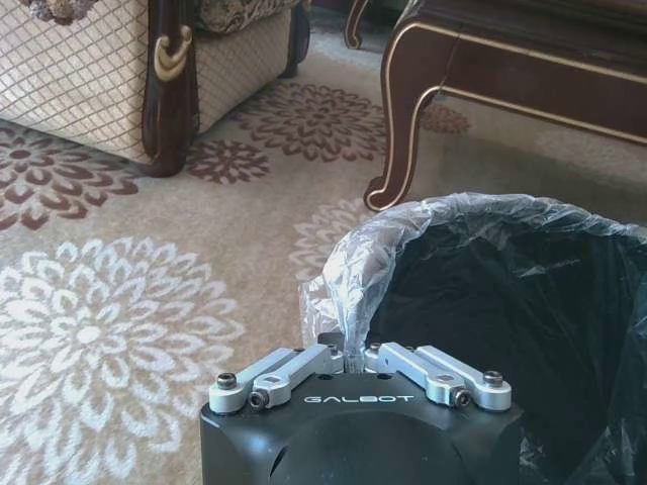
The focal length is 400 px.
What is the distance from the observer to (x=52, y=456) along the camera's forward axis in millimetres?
474

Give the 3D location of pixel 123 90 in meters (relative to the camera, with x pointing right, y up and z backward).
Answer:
(-0.386, 0.303, -0.759)

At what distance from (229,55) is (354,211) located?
51.8 cm

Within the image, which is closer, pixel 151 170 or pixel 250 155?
pixel 151 170

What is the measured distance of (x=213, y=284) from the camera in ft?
2.332

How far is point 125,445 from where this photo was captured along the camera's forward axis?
49.6 cm

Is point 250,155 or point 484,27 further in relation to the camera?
point 250,155

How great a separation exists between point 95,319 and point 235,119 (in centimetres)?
77.4

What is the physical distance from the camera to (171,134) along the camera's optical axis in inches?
33.52

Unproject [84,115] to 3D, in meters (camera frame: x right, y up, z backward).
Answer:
(-0.486, 0.268, -0.798)

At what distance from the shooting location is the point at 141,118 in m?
0.786

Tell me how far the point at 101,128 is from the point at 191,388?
569 mm

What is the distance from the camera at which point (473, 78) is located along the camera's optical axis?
72.3 centimetres

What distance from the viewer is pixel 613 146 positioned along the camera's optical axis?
1.558 m

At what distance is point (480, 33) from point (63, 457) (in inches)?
34.30

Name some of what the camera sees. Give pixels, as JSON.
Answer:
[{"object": "bag", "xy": [425, 228]}]

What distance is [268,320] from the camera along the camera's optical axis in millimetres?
672
